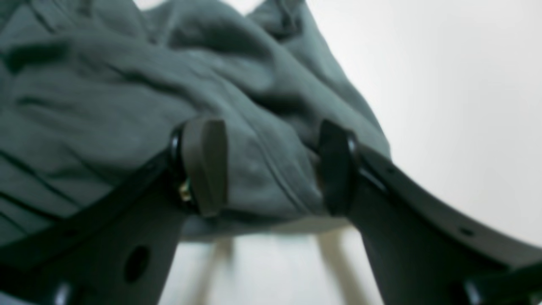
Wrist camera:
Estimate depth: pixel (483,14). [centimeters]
20.4 cm
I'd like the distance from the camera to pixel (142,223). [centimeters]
6.9 cm
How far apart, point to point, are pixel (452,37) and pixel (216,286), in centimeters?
27.0 cm
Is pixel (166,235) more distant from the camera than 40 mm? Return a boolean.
true
